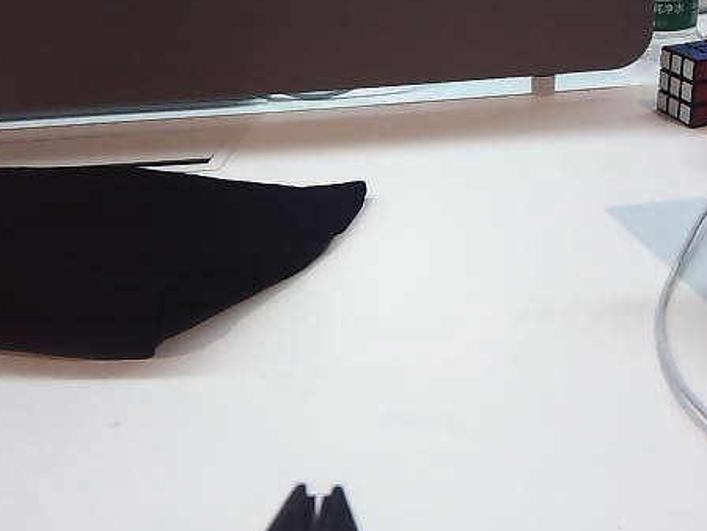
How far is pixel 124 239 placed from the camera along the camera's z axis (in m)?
0.498

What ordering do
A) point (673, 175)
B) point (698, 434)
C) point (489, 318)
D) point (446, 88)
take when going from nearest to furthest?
point (698, 434) < point (489, 318) < point (673, 175) < point (446, 88)

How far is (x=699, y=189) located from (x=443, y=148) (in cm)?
21.3

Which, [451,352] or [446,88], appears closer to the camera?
[451,352]

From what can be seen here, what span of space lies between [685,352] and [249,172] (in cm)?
39.3

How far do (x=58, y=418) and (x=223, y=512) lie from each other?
4.62 inches

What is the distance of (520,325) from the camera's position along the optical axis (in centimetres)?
38.4

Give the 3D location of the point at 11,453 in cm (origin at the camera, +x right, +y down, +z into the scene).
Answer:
(-16.0, 8.8, 35.0)

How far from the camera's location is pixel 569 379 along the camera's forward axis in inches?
13.52

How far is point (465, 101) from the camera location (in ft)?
2.375

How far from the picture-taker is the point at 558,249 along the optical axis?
1.479 ft

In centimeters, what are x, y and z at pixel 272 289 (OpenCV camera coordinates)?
(-5.0, 1.5, 44.9)

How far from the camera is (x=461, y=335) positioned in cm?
38.4

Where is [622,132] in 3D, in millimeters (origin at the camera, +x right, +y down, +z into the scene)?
(232, -114, 603)

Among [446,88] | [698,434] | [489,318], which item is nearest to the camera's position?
[698,434]

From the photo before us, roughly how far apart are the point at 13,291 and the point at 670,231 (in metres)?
0.412

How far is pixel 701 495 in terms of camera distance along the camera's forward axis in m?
0.277

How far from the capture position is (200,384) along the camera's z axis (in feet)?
1.234

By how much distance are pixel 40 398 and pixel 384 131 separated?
0.397m

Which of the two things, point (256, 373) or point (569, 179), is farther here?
point (569, 179)

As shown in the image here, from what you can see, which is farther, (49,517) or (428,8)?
(428,8)

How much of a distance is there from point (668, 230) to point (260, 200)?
0.285 metres

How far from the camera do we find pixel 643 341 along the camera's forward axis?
36.1 centimetres
